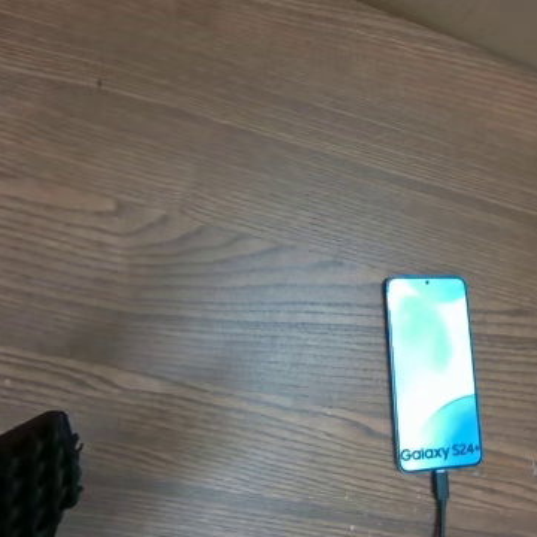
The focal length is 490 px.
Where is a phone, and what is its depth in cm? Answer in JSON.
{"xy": [436, 415], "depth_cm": 39.8}
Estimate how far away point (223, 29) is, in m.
0.42
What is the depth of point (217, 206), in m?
0.39
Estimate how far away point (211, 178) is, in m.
0.40
